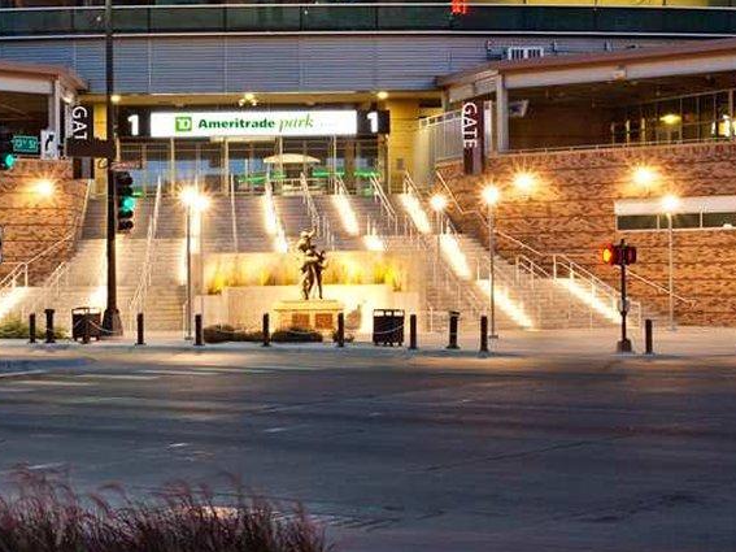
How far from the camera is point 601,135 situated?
76.6 meters

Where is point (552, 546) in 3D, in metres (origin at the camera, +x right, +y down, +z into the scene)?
(1.45, 2.13, 15.05)

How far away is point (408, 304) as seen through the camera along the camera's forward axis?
186 feet

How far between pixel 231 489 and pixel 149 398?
12.3m

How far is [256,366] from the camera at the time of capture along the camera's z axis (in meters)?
39.7

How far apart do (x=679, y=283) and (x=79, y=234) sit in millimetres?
20533

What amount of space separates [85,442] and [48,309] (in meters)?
28.4

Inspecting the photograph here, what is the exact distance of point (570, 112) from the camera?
252 feet

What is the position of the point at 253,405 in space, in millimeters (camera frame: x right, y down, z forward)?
(-1789, 2025, 29222)

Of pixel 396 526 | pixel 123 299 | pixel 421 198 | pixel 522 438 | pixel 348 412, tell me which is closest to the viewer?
pixel 396 526

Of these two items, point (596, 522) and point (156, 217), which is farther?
point (156, 217)

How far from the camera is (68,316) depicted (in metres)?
55.7

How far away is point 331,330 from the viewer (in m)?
52.5

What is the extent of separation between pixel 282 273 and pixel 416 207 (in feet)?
40.4

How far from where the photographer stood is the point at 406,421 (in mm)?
26372

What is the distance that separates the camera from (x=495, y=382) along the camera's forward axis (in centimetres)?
3441

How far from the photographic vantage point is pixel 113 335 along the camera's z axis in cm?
5131

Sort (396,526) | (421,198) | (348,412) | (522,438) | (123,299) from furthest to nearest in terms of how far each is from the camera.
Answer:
(421,198) > (123,299) > (348,412) > (522,438) > (396,526)

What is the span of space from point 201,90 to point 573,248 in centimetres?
2270

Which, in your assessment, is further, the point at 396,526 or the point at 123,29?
the point at 123,29

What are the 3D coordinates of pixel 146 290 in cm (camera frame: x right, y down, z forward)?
(-675, 44, 5651)

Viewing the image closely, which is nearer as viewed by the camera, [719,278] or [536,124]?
[719,278]

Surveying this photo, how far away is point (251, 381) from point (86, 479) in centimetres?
1554
